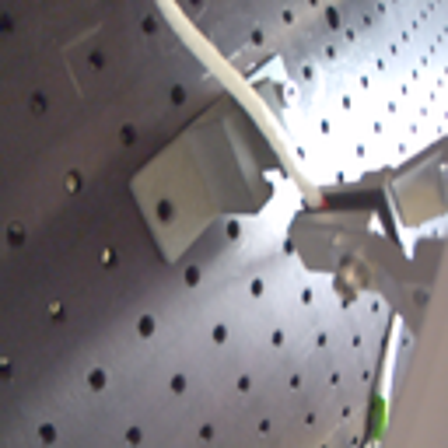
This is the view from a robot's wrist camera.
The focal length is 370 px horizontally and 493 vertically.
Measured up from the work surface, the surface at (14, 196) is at 0 inches.
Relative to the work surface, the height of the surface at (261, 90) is 1 inch.
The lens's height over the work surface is 5 inches.
